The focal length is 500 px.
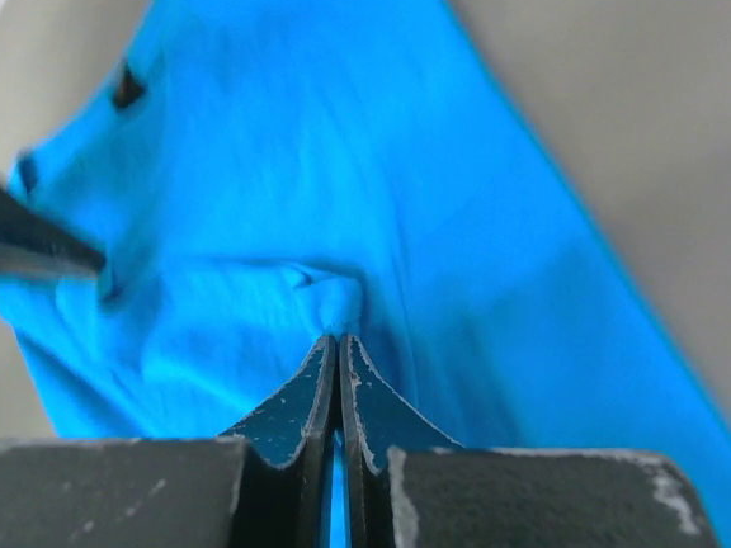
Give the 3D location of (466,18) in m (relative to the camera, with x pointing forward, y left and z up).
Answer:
(0.149, -0.030, 0.076)

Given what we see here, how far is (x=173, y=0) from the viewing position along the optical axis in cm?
19.8

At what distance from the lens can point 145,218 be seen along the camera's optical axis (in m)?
0.202

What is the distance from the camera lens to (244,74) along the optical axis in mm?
182

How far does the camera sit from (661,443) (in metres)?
0.122

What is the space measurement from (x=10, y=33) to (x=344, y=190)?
0.241 m

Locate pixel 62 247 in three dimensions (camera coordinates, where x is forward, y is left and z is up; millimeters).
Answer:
(163, 102, 9)

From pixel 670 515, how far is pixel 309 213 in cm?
14.6

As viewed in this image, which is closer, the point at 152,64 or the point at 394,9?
the point at 394,9

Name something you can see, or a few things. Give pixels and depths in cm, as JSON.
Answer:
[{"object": "dark tag", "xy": [130, 88], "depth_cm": 20.9}]

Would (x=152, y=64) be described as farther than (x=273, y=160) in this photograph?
Yes

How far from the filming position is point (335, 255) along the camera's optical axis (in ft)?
0.533

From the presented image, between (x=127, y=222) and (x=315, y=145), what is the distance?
95 mm

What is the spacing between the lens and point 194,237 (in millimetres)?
187

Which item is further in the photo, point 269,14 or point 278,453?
point 269,14

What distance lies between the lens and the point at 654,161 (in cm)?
12.6

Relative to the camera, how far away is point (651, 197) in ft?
0.415

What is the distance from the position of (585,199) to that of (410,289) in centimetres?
5.4
